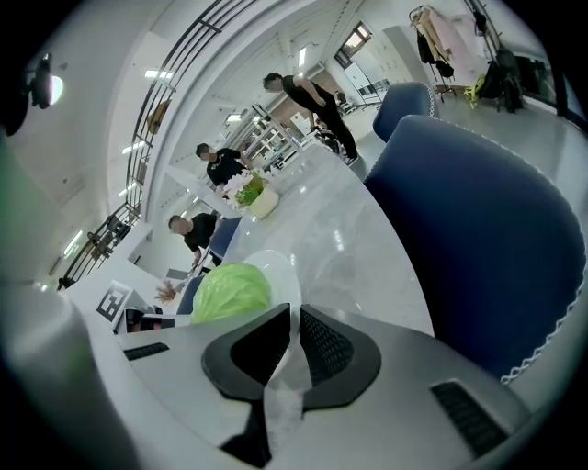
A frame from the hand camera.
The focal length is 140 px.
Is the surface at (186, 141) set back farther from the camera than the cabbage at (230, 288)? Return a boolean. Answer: true
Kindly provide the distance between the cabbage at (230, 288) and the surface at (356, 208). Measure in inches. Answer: 8.7in
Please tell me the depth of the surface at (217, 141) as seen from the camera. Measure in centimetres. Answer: 208.7cm
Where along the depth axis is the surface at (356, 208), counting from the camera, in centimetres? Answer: 22.6cm
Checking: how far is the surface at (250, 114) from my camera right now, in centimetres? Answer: 178.0cm
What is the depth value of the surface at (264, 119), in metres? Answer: 1.791m
